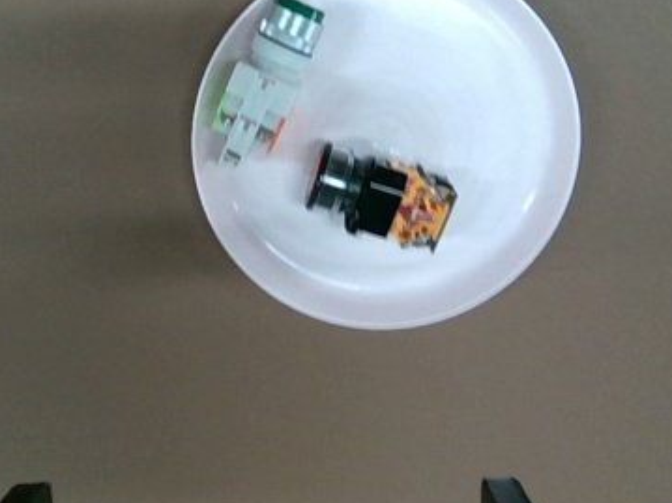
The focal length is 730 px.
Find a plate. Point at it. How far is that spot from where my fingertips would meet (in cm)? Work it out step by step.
Where the fingertips would meet: pixel (267, 494), depth ≈ 16.4 cm
Plate: pixel (437, 70), depth ≈ 34.7 cm
Ahead = object depth − fingertip depth = 34.7 − 16.4 = 18.3 cm
Right of the fingertips ≈ 6.9 cm
Down from the fingertips ≈ -13.7 cm
Straight-line distance = √(ahead² + right² + down²) = √(18.3² + 6.9² + (-13.7)²) = 23.9 cm
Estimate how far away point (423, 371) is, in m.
0.403
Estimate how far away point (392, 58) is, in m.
0.347
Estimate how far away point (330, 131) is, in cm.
36.0
